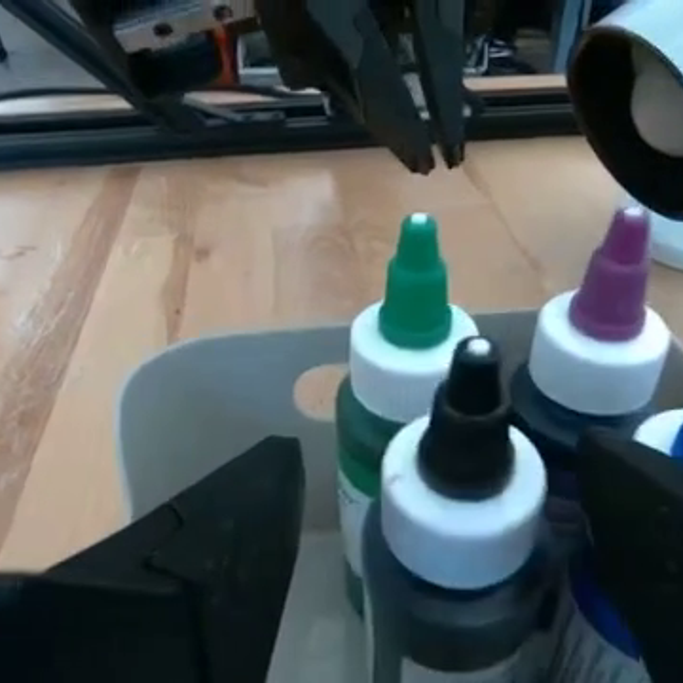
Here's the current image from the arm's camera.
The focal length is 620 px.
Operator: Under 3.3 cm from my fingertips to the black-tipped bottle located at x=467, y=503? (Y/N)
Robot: Y
